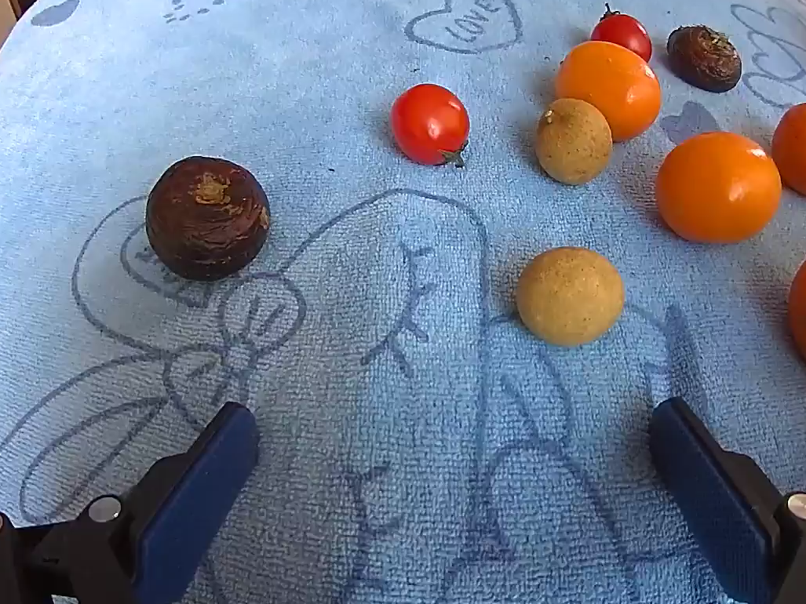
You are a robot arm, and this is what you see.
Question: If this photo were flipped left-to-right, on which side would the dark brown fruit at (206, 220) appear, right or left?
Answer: right

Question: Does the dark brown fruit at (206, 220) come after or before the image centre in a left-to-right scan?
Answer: before

